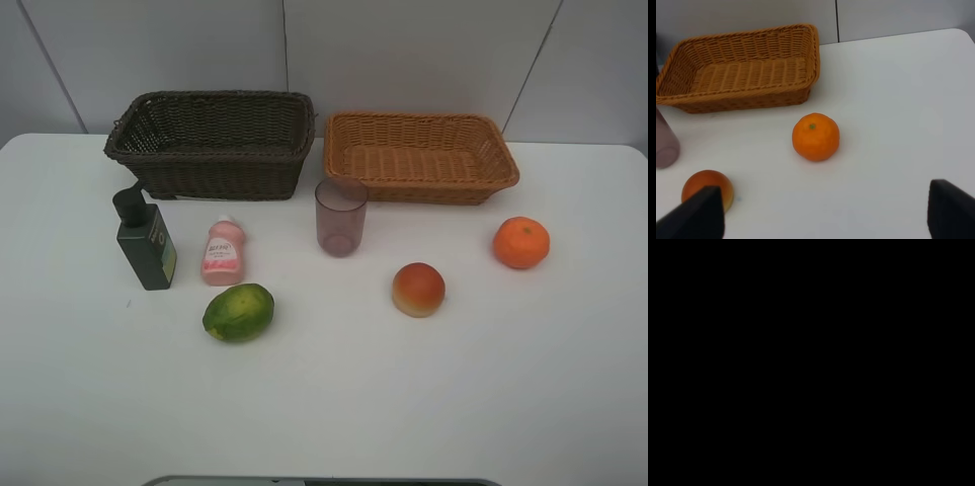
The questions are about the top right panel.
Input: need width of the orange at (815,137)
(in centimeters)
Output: Around 6.9 centimeters across.
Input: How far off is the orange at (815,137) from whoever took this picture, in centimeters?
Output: Looks like 42.3 centimeters.
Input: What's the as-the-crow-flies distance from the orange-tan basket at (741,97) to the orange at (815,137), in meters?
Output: I get 0.154 meters.
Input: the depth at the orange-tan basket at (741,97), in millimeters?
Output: Depth: 494 millimeters.
